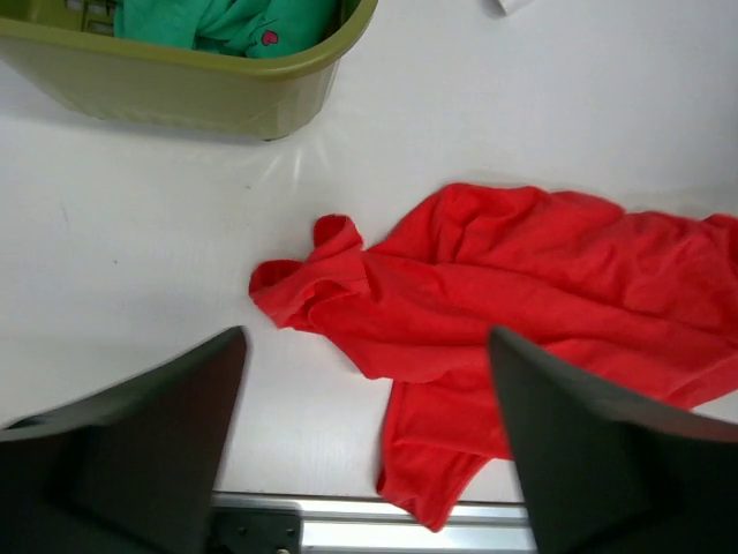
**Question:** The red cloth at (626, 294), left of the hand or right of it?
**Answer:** I'd say right.

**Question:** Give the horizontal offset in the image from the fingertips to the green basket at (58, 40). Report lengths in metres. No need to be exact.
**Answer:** My estimate is 0.15 m left.

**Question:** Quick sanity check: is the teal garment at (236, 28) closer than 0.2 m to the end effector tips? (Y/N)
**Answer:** N

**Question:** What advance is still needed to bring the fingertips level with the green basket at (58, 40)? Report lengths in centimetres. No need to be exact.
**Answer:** The green basket at (58, 40): 15 cm.

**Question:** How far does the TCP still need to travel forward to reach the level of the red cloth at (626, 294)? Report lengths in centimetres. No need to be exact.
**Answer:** Approximately 18 cm.

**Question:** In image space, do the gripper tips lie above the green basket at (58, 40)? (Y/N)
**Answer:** N.

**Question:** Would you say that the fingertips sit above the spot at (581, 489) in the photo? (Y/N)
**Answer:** Y.

